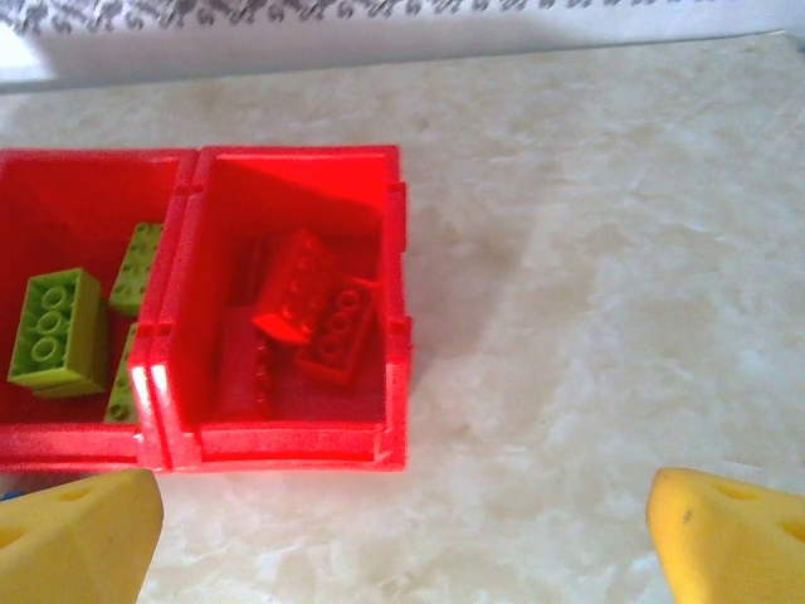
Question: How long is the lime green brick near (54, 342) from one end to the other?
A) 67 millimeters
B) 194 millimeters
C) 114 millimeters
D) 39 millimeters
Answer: A

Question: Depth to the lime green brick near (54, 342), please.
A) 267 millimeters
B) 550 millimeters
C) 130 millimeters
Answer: A

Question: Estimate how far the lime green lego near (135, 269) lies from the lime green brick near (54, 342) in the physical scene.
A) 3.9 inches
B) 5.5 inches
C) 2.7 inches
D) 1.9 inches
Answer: C

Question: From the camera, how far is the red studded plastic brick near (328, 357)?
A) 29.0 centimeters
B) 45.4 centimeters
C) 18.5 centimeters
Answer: A

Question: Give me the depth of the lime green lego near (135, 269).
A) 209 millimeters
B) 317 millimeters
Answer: B

